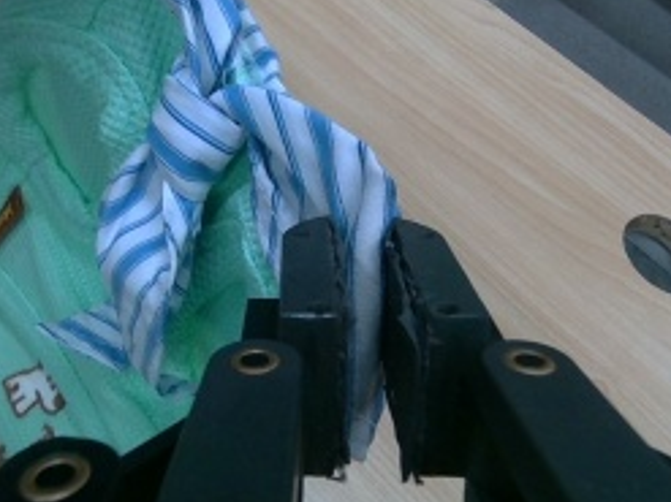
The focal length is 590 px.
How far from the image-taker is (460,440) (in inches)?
2.96

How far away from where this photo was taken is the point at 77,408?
21.3 cm

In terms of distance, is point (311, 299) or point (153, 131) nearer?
point (311, 299)

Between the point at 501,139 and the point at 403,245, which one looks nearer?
the point at 403,245

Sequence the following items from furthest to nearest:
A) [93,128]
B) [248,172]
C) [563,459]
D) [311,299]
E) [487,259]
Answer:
1. [487,259]
2. [93,128]
3. [248,172]
4. [311,299]
5. [563,459]

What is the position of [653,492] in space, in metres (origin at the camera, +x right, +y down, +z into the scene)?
(0.026, 0.020, 0.050)

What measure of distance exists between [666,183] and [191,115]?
0.31 m

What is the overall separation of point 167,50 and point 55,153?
5.3 centimetres

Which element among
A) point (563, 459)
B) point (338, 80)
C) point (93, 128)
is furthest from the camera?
point (338, 80)

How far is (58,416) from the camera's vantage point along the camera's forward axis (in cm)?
21.1

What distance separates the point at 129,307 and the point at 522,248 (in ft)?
0.76

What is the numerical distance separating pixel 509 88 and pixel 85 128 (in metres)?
0.28

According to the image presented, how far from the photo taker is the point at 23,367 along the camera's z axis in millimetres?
216

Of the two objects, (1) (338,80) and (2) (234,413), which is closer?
(2) (234,413)

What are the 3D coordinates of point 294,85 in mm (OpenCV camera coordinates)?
(-23, -91, 320)

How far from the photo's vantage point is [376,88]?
33.1cm

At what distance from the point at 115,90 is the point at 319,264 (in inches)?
3.15

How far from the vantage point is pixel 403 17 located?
0.37 meters

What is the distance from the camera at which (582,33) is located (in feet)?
4.20

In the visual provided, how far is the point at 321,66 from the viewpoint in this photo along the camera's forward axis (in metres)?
0.33

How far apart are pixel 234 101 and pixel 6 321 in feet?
0.53

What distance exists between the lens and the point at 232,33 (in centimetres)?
12.3

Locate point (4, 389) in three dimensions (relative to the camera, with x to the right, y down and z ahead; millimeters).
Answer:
(-122, 51, 212)
